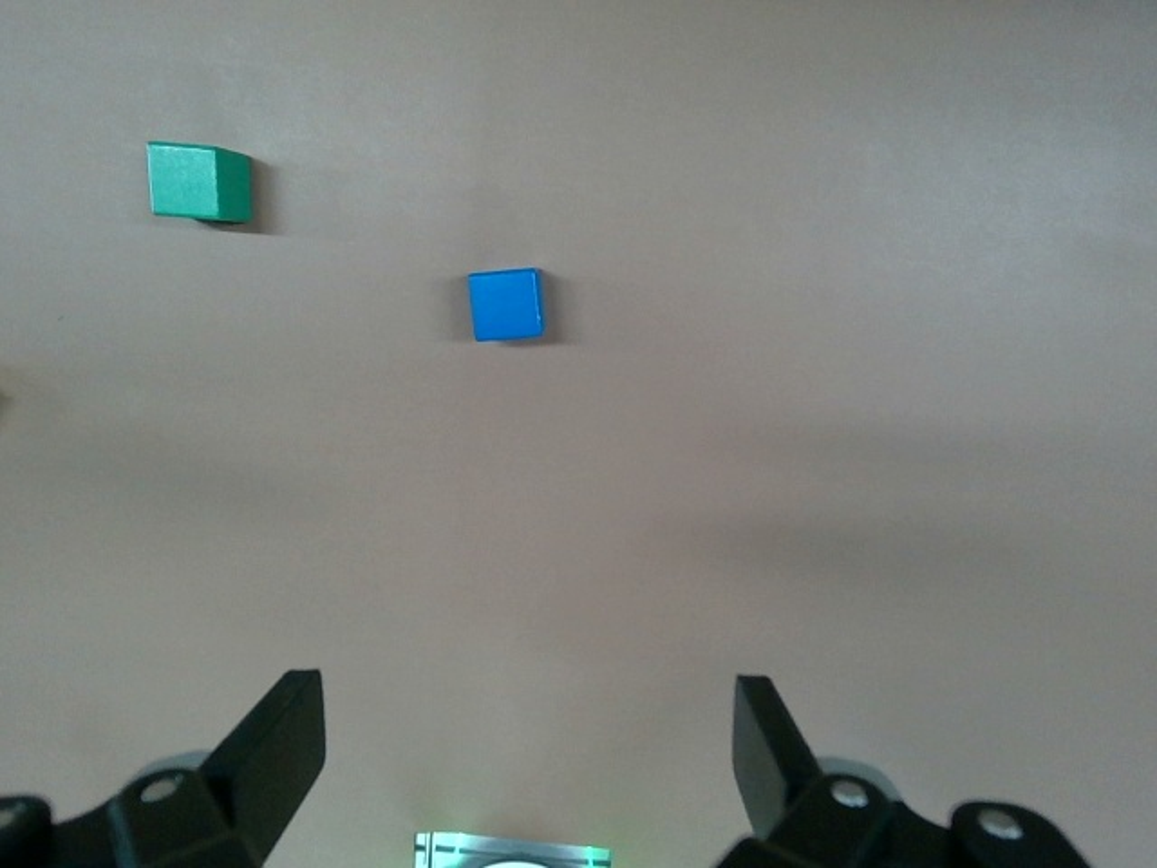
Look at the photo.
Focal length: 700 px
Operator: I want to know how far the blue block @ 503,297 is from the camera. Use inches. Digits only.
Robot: 19.8
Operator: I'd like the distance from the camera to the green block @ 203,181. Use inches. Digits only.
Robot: 19.1
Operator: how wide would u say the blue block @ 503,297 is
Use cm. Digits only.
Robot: 5.0
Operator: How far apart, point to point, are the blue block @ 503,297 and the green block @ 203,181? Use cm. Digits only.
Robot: 22.4
